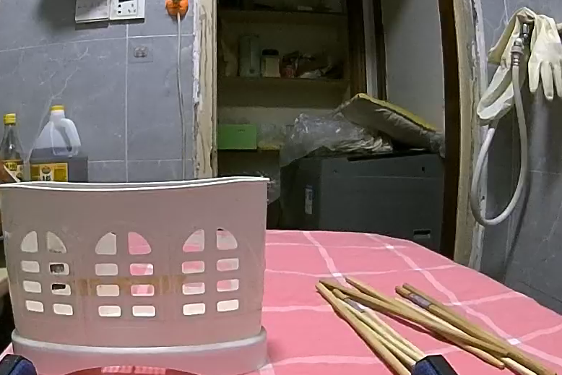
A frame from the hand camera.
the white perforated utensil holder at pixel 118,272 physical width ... 11.4 centimetres
